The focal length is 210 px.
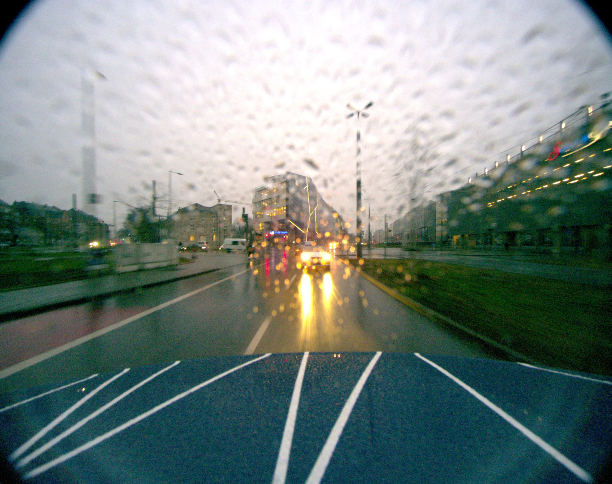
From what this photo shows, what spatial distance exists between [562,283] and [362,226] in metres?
10.8

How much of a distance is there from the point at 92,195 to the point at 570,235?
177ft

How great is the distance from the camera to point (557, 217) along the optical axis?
4289 cm

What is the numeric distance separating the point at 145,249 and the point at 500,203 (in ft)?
276

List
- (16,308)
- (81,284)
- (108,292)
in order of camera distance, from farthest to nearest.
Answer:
(81,284)
(108,292)
(16,308)

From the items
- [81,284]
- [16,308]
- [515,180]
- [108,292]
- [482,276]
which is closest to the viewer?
[16,308]

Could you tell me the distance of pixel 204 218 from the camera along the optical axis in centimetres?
7731

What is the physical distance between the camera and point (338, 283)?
28.5 feet

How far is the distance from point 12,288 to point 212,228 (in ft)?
248

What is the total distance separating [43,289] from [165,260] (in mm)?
5737

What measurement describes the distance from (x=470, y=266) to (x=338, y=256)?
12721mm

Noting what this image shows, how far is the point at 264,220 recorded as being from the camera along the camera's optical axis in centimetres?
7204

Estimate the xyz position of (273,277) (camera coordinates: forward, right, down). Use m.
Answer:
(10.80, -1.69, 1.64)

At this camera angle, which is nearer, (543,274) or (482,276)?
(482,276)

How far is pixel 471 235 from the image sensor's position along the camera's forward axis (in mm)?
77416

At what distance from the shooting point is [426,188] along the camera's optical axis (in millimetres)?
7916

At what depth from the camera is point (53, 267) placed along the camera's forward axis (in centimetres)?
1325

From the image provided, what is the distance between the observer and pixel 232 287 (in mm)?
8251

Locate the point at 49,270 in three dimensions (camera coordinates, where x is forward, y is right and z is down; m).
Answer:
(12.48, -14.97, 1.49)

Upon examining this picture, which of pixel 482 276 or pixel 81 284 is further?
pixel 482 276

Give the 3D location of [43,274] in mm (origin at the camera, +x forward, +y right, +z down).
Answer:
(11096, -13607, 1565)

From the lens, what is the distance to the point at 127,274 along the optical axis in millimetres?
10490
